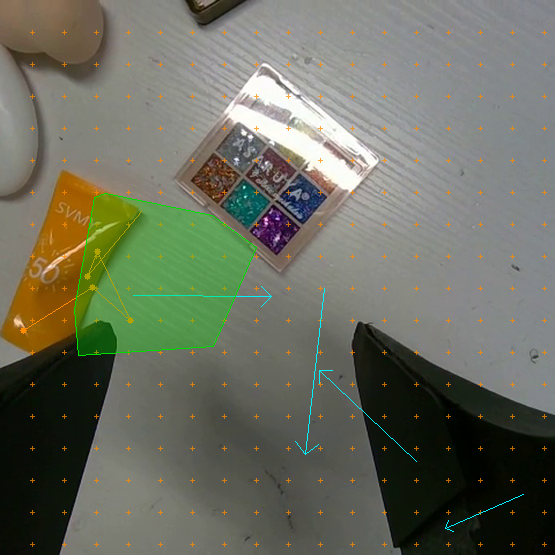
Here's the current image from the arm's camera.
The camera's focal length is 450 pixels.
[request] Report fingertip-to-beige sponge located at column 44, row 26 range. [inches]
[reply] 6.4
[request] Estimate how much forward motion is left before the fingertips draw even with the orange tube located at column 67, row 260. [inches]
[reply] 2.5
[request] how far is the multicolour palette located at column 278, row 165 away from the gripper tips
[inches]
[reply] 4.1
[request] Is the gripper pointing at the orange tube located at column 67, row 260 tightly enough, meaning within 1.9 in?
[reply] No
